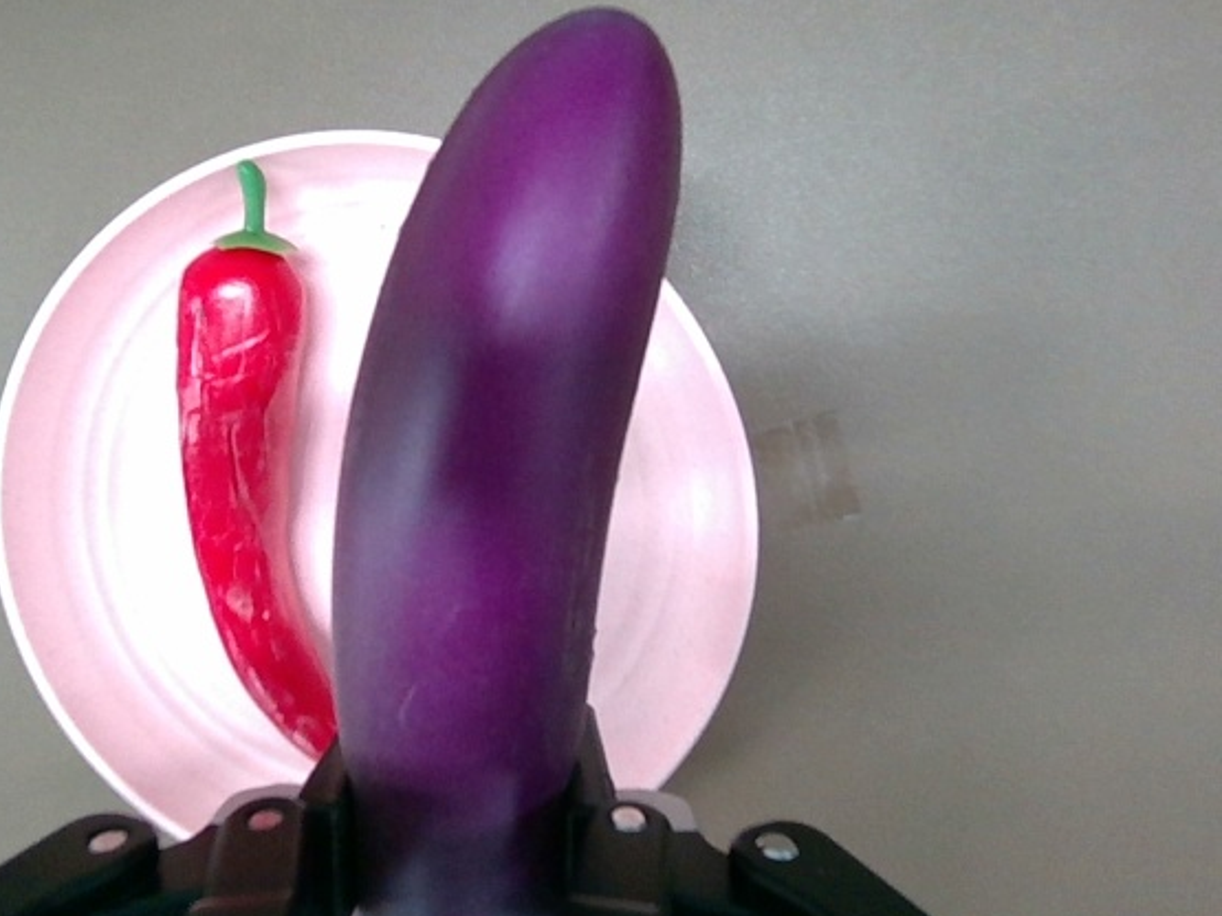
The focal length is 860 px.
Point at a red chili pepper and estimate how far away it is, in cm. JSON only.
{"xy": [241, 485], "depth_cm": 21.8}
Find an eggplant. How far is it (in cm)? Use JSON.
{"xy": [494, 485], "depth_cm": 9.6}
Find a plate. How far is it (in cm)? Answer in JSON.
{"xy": [75, 507], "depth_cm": 23.4}
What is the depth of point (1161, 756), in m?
0.23
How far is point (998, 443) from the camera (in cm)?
22.1
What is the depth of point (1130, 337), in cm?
21.4
